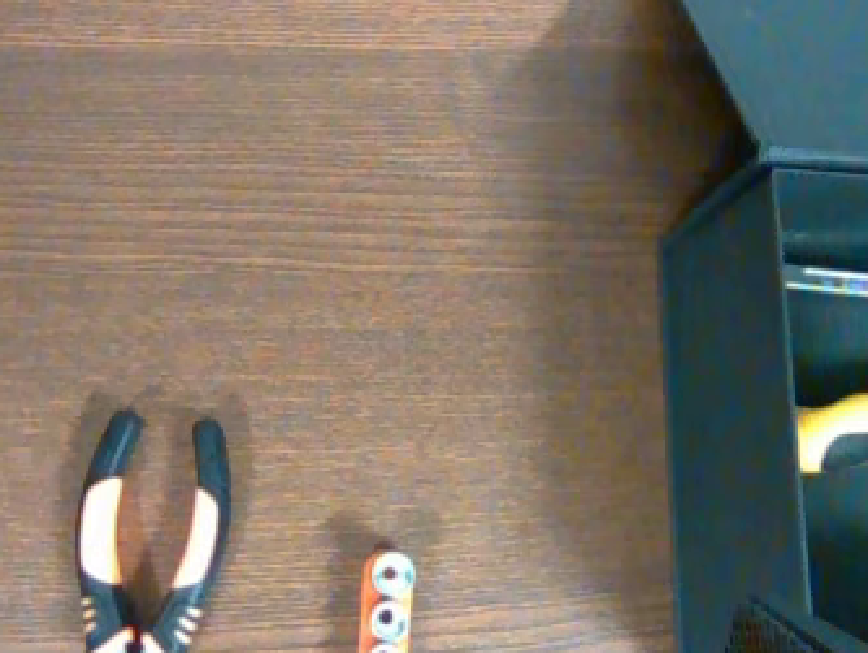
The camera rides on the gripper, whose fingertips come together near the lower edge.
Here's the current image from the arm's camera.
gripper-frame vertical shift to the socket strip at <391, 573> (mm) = down 139
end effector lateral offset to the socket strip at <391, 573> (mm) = right 22
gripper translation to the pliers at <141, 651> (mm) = left 68, down 160, forward 152
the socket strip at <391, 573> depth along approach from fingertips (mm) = 170
